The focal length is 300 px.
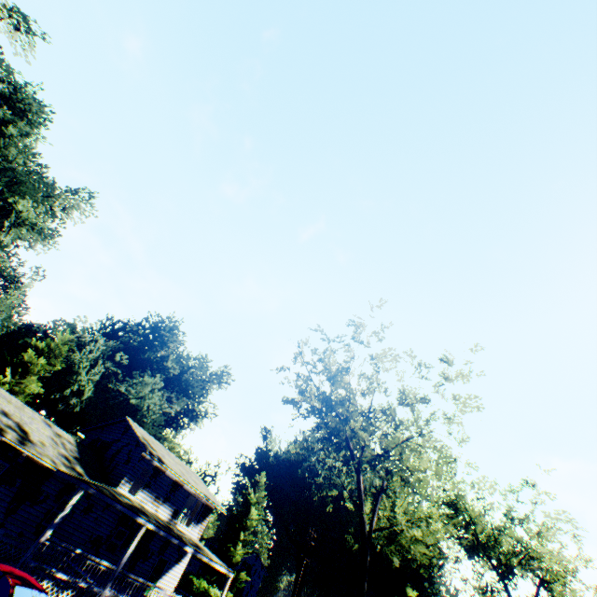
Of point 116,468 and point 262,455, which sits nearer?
point 116,468

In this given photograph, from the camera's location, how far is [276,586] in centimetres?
7431

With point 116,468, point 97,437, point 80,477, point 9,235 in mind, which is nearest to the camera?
point 80,477

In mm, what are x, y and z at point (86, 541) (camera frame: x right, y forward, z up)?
(-14252, 20047, -16319)

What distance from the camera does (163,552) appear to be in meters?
24.2

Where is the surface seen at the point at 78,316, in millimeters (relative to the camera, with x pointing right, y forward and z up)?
(-38154, 51844, -3159)

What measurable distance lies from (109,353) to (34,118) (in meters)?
30.4

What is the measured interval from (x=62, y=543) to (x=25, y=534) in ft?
16.6

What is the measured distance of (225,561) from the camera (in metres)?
44.5

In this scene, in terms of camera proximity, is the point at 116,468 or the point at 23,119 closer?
the point at 116,468

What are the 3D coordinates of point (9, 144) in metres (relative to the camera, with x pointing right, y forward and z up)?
(-32.64, 33.75, 17.46)

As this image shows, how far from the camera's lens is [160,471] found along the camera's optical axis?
976 inches

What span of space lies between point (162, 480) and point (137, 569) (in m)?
5.79

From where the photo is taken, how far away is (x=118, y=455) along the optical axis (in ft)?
81.5

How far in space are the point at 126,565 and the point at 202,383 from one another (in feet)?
100

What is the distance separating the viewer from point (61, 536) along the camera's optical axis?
1898cm

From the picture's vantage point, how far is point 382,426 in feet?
83.3

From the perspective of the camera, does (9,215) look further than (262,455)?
No

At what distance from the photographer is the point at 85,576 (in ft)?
56.2

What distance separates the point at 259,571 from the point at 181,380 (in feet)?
160

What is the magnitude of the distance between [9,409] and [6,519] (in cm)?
623

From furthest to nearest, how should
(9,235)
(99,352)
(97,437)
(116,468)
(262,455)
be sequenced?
(262,455) → (99,352) → (9,235) → (97,437) → (116,468)

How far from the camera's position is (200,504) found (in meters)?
27.7
